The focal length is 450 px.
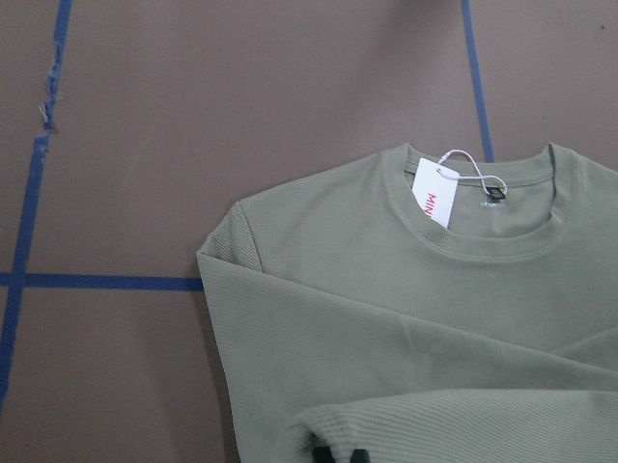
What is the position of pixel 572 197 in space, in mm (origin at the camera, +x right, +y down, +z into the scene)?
(262, -37, 448)

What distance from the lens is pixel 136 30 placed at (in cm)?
40.1

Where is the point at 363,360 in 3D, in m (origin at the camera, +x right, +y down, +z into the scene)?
(0.043, 0.100, 0.354)

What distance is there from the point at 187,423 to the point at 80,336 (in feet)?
0.32

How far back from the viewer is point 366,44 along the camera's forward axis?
17.72 inches

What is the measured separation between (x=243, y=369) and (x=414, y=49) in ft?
1.16

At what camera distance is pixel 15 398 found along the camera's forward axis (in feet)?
0.99

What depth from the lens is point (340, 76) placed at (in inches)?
17.00

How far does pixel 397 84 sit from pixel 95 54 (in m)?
0.28

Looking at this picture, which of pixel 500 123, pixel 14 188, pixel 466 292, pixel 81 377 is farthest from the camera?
pixel 500 123

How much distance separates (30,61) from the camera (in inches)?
14.65

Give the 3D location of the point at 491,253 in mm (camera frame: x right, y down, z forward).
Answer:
(166, 17, 409)

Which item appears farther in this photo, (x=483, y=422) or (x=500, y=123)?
(x=500, y=123)

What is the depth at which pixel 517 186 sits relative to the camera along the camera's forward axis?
1.435ft

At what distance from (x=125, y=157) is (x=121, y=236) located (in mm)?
67

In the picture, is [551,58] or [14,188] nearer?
[14,188]

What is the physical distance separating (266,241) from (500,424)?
0.21 m

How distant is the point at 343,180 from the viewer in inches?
15.58

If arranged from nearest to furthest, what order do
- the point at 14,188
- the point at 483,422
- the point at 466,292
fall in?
the point at 483,422, the point at 14,188, the point at 466,292

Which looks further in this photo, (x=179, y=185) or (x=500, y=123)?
(x=500, y=123)

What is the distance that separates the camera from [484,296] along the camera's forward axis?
0.39m

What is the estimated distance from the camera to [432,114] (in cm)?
44.2

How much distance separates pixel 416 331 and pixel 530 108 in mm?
276
